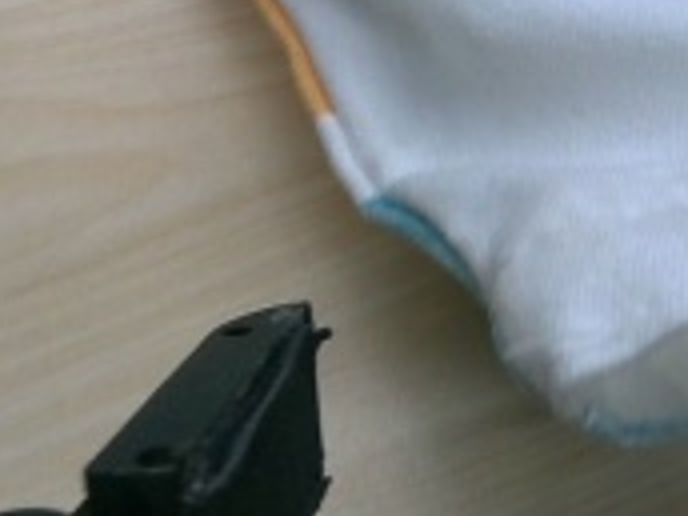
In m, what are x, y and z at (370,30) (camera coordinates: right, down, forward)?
(0.005, -0.041, 0.159)

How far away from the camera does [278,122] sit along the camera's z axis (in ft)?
0.630

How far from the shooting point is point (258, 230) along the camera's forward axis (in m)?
0.180

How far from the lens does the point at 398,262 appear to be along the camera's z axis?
174 mm

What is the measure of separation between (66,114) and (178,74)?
0.95 inches

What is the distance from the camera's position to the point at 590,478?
0.150 m

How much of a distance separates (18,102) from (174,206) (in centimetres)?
4.4

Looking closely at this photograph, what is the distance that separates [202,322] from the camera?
0.562ft

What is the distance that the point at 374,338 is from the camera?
0.166 meters

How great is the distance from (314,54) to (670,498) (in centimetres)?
10.3

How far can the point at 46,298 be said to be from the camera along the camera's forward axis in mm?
177

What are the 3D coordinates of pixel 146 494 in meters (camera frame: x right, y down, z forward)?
(-0.015, 0.018, 0.069)

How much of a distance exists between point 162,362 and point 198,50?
7.4 centimetres

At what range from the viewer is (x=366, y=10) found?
0.519ft

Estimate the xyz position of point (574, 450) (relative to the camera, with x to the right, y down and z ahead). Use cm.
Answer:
(4.2, 3.5, 15.2)

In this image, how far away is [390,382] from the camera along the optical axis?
0.532 feet

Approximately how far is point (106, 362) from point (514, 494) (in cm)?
7.8
